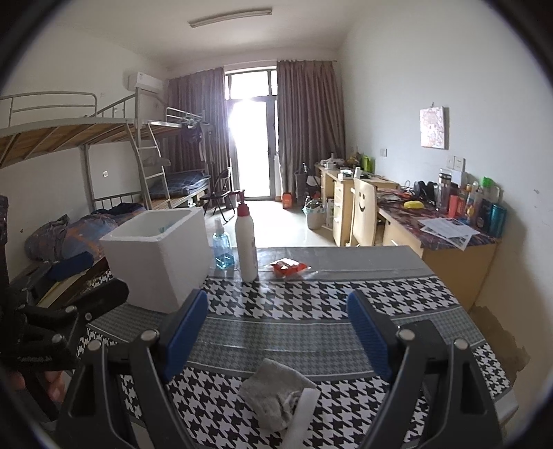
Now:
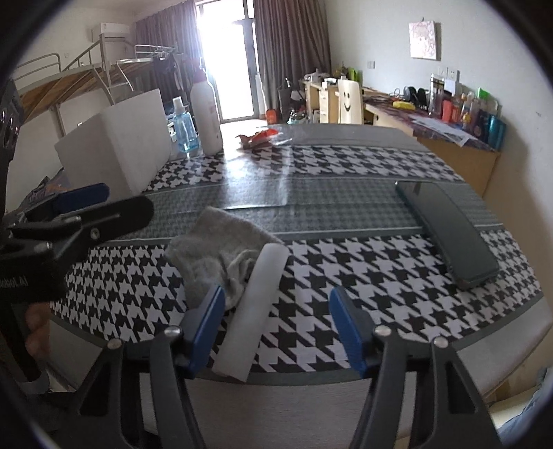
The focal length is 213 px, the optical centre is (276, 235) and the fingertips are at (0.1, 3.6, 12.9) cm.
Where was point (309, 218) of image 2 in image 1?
[332, 363]
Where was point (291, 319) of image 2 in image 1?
[319, 431]
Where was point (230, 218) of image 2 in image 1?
[281, 368]
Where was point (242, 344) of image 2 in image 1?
[292, 447]
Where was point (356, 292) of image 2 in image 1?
[360, 415]
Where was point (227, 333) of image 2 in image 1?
[283, 442]
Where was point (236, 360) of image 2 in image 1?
out of view
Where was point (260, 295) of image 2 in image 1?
[302, 420]
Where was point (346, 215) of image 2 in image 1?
[358, 360]
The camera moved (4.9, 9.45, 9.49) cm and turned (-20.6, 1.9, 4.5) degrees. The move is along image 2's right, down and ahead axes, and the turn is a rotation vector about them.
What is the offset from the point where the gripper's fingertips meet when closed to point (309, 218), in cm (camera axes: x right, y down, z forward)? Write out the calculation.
In image 1: (332, 363)
Lens distortion: too large to triangulate
Estimated depth: about 21.7 cm
Right of the camera = (x - centre x) * depth / focal length = (309 - 276) * 21.7 / 213 = 3.4 cm
Down from the camera = (y - centre y) * depth / focal length = (218 - 235) * 21.7 / 213 = -1.7 cm
Offset = (right, down, depth) - fingertips = (3.4, -1.7, 21.7) - (0.1, 3.6, 12.9) = (3.3, -5.3, 8.8) cm
Between the fingers? no
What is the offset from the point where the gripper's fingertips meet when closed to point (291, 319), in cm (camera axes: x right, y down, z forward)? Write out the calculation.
In image 1: (319, 431)
Lens distortion: too large to triangulate
Estimated depth: about 14.1 cm
Right of the camera: about 1.0 cm
Down from the camera: about 5.9 cm
Offset = (right, down, depth) - fingertips = (1.0, 5.9, 14.1) - (0.1, 3.6, 12.9) = (0.9, 2.3, 1.2) cm
Between the fingers? no
